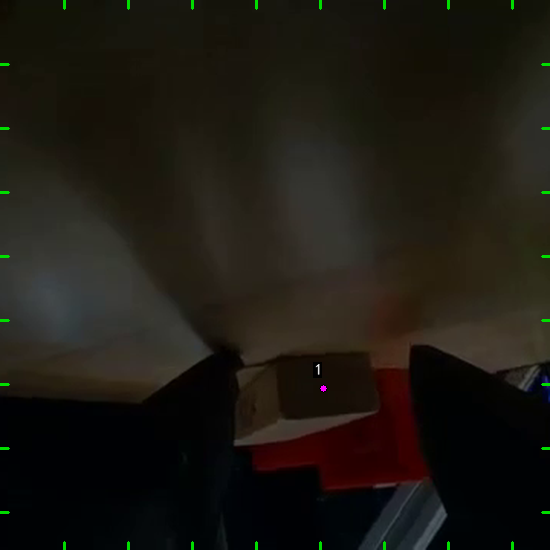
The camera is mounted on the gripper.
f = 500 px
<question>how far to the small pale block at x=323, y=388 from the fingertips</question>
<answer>Looks like 8mm.</answer>
